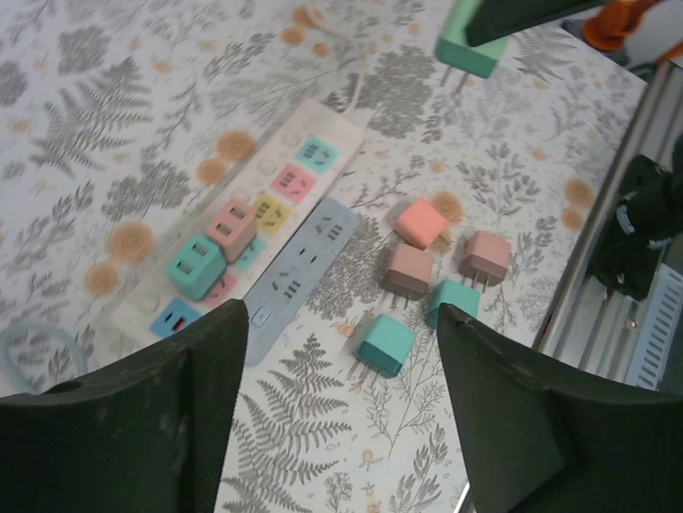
| the teal cube plug at [385, 347] width (real) (centimetres) | 4.1 |
| the grey-blue plastic power strip z distance from camera (centimetres) | 37.8 |
| the teal cube plug at [385, 347] depth estimate (centimetres) | 37.2 |
| the teal cube plug at [385, 347] to the grey-blue plastic power strip at [290, 278] dist (centimetres) | 10.5 |
